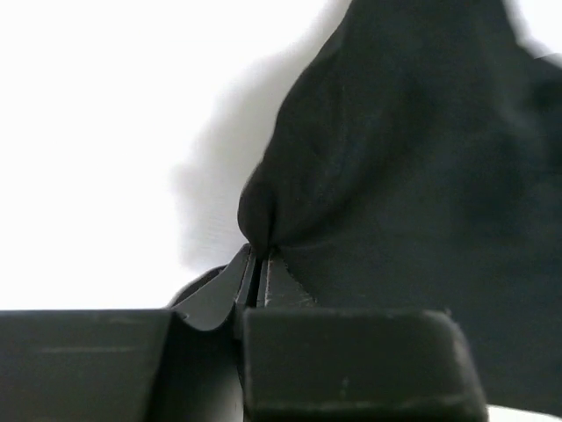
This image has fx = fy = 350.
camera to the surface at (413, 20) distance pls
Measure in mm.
~162 millimetres
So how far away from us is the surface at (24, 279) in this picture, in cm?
~24.7 centimetres
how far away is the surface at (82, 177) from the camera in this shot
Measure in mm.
~205 millimetres
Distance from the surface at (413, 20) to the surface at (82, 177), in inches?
~7.8 inches
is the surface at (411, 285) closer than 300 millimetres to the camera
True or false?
True
